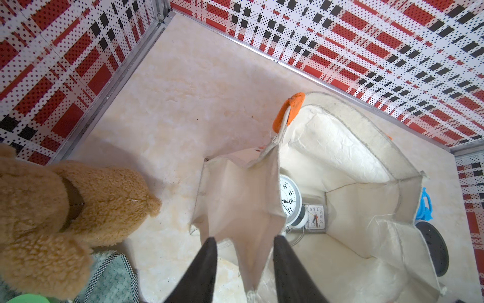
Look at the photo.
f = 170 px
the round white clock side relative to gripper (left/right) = right
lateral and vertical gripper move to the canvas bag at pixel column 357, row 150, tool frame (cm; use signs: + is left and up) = [-18, -4]
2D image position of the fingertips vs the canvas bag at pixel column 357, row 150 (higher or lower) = lower
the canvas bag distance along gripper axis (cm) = 18
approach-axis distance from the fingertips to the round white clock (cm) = 22
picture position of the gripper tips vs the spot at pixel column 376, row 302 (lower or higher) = higher
